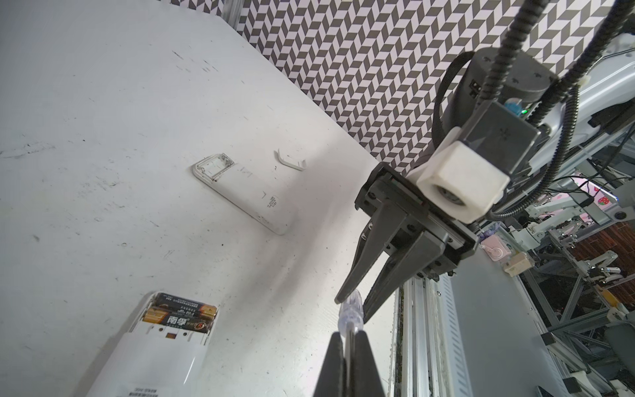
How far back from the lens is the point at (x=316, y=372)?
22.3 centimeters
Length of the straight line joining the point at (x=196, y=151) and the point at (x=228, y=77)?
25.8 centimeters
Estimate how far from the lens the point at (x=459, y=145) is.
10.4 centimeters
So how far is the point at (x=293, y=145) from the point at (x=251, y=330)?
34.8 centimeters
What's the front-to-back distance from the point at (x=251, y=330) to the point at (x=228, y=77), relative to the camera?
25.7 centimeters
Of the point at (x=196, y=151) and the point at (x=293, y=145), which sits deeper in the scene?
the point at (x=293, y=145)
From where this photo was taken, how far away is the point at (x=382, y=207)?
17.2 centimeters
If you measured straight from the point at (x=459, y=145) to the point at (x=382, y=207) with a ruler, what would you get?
7.6 centimeters
